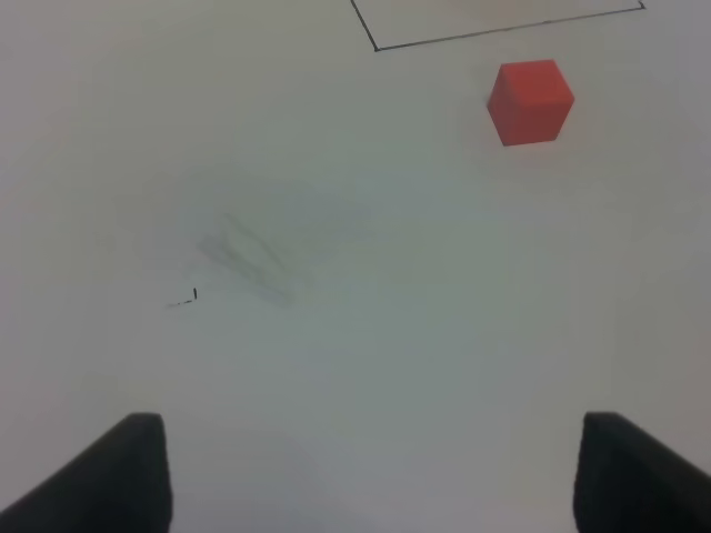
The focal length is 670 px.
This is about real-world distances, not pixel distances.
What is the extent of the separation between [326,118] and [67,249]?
19.3cm

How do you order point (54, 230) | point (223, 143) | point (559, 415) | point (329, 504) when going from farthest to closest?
point (223, 143) → point (54, 230) → point (559, 415) → point (329, 504)

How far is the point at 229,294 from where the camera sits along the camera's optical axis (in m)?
0.399

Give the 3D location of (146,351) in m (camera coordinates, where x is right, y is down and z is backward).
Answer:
(-0.115, 0.049, -0.377)

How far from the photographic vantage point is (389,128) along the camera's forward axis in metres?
0.479

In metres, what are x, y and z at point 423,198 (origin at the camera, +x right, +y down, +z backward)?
(0.046, -0.043, -0.447)

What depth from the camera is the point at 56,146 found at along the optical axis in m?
0.450

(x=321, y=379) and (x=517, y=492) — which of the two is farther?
(x=321, y=379)

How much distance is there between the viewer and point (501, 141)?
1.569 feet

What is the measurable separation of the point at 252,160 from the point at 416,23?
0.190m

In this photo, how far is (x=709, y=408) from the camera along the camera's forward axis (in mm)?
378

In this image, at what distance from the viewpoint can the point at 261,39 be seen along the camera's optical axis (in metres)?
0.517

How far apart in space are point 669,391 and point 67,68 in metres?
0.449

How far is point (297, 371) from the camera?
377 mm

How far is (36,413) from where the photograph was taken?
1.165 ft

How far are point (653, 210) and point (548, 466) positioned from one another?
197 mm

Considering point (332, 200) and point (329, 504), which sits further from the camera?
point (332, 200)

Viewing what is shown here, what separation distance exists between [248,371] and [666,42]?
16.75 inches

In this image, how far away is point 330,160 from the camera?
18.06 inches

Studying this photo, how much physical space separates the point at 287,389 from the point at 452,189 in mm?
177

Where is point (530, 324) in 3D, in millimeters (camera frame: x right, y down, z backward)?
(104, 36, -400)

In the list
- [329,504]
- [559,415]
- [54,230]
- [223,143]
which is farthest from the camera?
[223,143]

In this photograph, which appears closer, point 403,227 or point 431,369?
point 431,369
